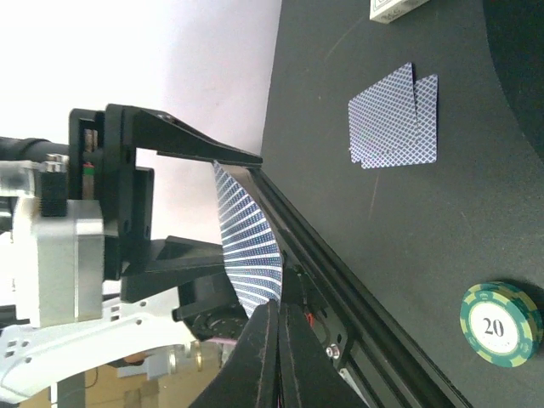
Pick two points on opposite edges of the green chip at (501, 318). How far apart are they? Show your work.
Physical size ≈ 4.4 cm
Edge pixels: (501, 282), (501, 366)
Size in pixels = 366 - 282 = 84 px
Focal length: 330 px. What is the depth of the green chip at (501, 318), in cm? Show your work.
Depth = focal length * physical size / size in pixels = 330 * 4.4 / 84 = 17.3 cm
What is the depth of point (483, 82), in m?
0.20
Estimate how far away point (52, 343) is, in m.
0.32
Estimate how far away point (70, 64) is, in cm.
48.7
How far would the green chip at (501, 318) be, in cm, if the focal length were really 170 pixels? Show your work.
Depth = focal length * physical size / size in pixels = 170 * 4.4 / 84 = 8.9 cm
